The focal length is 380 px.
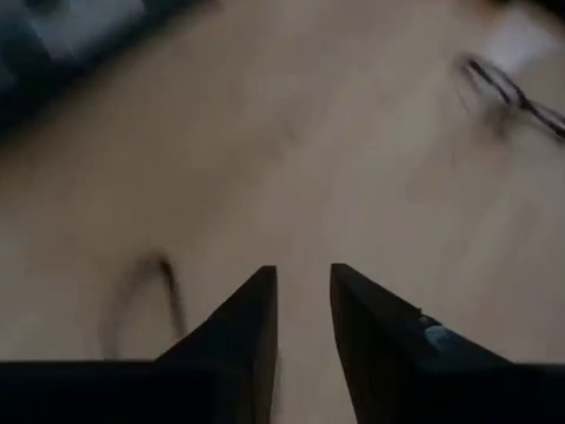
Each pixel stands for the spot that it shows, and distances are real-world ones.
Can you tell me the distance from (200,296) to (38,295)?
10.7 cm

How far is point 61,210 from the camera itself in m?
0.268

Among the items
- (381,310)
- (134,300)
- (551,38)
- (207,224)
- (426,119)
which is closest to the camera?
(381,310)

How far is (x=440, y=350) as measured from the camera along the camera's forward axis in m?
0.061

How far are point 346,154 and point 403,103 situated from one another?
95 millimetres

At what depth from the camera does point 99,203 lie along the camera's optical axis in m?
0.277

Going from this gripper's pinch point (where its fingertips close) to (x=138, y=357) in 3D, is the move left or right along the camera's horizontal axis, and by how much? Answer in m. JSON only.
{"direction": "left", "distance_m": 0.100}

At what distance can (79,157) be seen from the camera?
28.6cm

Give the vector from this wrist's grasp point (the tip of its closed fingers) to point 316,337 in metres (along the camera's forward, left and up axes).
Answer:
(0.169, -0.019, -0.072)

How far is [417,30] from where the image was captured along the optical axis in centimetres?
43.8

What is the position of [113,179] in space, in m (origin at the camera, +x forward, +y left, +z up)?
(0.287, 0.130, 0.025)

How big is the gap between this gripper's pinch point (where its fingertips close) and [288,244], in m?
0.191

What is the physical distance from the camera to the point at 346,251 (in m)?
0.311

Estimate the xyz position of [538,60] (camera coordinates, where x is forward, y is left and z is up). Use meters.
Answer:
(0.468, -0.307, 0.182)

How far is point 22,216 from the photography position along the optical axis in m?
0.260

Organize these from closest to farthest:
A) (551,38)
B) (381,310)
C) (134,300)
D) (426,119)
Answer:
(381,310), (134,300), (426,119), (551,38)

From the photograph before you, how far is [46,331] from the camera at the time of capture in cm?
23.7

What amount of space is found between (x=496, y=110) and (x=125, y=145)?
0.378 m

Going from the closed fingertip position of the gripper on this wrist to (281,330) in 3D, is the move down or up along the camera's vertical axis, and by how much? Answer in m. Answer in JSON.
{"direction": "down", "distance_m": 0.065}

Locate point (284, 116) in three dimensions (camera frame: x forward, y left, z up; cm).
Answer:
(34.8, -0.1, 8.7)

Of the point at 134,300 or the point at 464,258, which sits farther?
the point at 464,258

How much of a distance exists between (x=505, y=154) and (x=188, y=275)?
0.334 metres

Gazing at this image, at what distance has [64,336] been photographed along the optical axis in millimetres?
238

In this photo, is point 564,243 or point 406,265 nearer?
point 406,265

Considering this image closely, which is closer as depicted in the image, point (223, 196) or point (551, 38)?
point (223, 196)

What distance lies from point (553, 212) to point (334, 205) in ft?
0.746

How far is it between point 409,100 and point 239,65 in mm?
174
